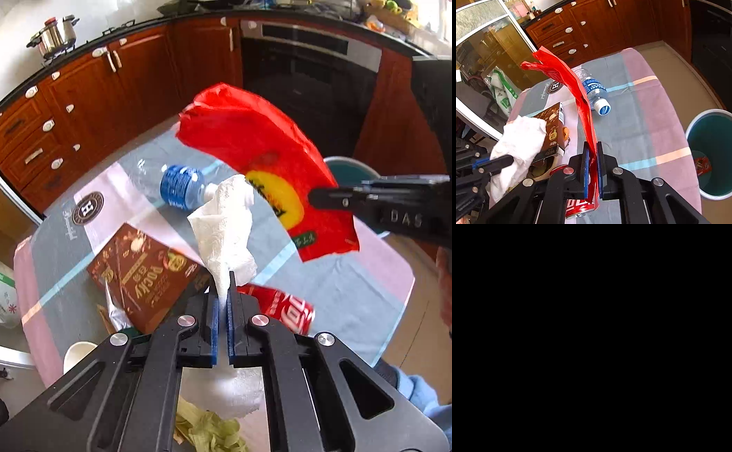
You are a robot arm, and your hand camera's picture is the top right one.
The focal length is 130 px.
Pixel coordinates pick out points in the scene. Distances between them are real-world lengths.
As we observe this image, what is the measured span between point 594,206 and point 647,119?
7.59 inches

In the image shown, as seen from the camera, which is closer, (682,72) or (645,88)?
(645,88)

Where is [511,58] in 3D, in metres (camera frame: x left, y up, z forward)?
(0.634, 0.415, 0.797)

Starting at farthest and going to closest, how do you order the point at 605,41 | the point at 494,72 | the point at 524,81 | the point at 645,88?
the point at 605,41 → the point at 524,81 → the point at 494,72 → the point at 645,88

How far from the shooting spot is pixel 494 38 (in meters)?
0.64

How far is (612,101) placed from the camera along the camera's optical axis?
1.046 feet

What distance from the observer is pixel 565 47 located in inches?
45.04

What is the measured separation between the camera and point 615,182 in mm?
72

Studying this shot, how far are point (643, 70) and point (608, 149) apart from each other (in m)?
0.24

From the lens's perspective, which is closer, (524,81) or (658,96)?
(658,96)

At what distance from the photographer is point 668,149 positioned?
20.3cm

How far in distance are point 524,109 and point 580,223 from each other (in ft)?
1.44

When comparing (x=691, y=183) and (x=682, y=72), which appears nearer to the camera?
(x=691, y=183)

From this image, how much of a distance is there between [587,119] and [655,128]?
183mm

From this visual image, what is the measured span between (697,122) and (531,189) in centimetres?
36.2

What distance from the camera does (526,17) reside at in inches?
39.10

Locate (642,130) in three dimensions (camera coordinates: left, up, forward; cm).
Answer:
(-9.6, -3.6, 24.5)

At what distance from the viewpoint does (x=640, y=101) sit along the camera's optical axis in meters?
0.29

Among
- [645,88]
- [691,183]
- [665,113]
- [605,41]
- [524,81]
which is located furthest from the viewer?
[605,41]

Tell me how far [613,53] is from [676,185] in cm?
128.7

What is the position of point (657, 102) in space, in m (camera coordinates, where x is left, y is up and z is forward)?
(-0.142, 0.022, 0.267)

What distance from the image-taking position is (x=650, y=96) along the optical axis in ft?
0.93

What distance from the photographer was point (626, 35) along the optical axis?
1.08 meters
